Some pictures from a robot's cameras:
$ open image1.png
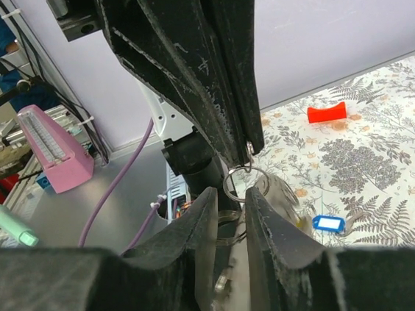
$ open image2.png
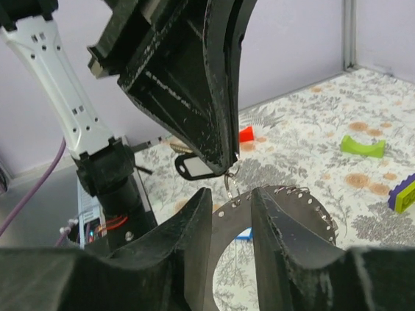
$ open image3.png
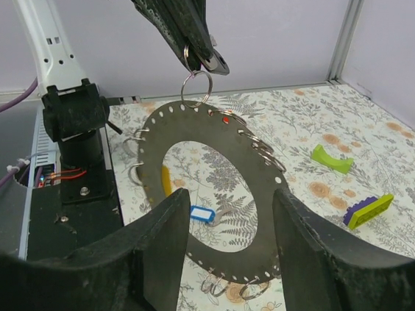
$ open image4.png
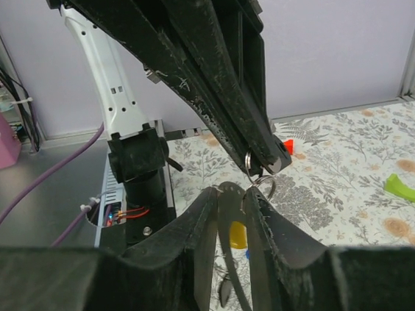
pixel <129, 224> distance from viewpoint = 0.535 metres
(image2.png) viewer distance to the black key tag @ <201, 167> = 0.229 metres
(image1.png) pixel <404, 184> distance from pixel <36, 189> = 0.841 metres
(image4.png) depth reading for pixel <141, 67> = 0.759 metres
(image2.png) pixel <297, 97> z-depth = 0.836 metres
